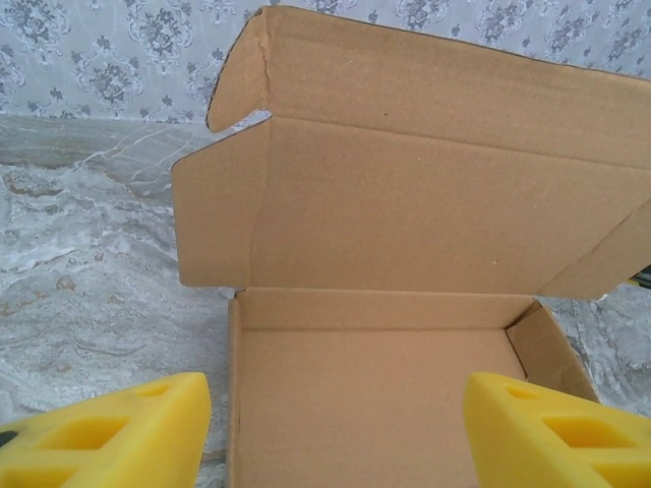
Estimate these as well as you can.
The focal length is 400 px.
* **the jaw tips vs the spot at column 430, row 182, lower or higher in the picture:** Lower.
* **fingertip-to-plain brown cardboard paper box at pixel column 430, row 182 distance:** 16.8 cm.
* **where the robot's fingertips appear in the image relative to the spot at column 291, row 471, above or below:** Above.
